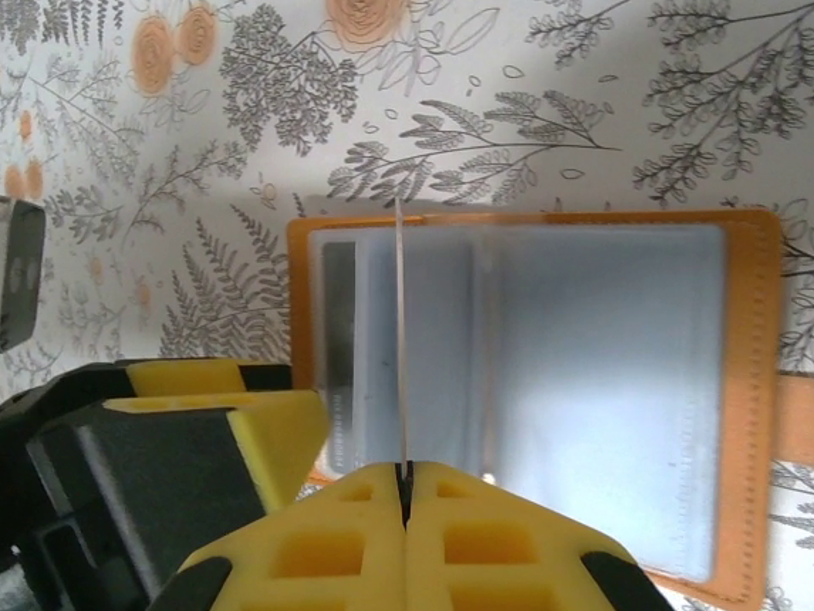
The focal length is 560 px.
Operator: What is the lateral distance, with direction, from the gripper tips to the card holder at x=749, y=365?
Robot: right by 8.7 centimeters
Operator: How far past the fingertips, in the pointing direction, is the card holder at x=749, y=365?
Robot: around 4.5 centimeters
